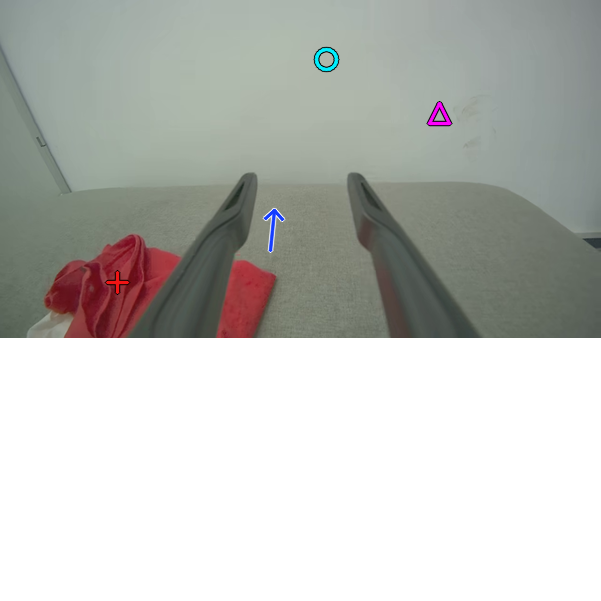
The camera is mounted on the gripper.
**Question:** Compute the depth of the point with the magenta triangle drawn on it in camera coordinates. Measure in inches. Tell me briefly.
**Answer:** It's 23.0 inches away.

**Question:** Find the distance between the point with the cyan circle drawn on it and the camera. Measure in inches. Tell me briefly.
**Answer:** Around 22.7 inches.

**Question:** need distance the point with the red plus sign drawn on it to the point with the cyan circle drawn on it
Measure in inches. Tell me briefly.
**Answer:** They're about 22.8 inches apart.

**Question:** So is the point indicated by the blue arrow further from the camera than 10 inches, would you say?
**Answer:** yes

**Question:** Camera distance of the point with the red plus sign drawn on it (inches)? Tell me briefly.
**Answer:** It's roughly 8.6 inches from the lens.

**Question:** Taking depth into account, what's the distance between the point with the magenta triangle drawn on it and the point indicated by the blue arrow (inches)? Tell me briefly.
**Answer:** About 19.3 inches.

